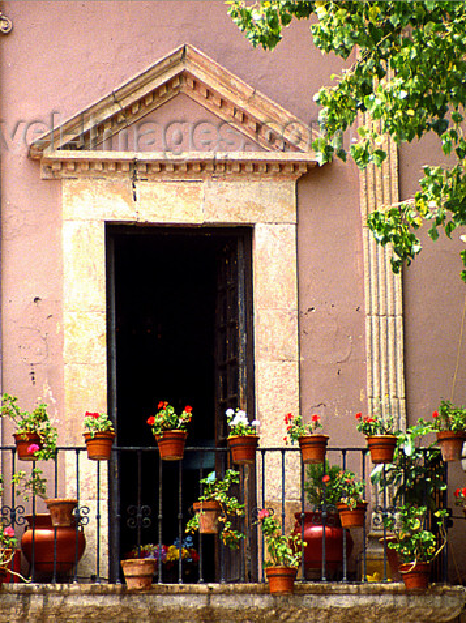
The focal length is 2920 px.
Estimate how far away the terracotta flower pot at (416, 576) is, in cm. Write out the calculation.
Endpoints: (399, 571), (430, 571)
Real size ≈ 18.1 cm
Apparent size = 430 − 399 = 31 px
Depth = focal length × real size ÷ apparent size = 2920 × 18.1 ÷ 31 = 1704.9 cm
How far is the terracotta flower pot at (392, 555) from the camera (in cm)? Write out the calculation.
Endpoints: (387, 536), (397, 580)
Real size ≈ 28.2 cm
Apparent size = √((397 − 387)² + (580 − 536)²) = 45 px
Depth = focal length × real size ÷ apparent size = 2920 × 28.2 ÷ 45 = 1829.9 cm
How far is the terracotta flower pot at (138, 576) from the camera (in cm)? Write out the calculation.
Endpoints: (120, 563), (156, 563)
Real size ≈ 20.5 cm
Apparent size = 156 − 120 = 36 px
Depth = focal length × real size ÷ apparent size = 2920 × 20.5 ÷ 36 = 1662.8 cm
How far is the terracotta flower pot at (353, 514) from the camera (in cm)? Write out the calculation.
Endpoints: (335, 505), (367, 505)
Real size ≈ 19.2 cm
Apparent size = 367 − 335 = 32 px
Depth = focal length × real size ÷ apparent size = 2920 × 19.2 ÷ 32 = 1752.0 cm
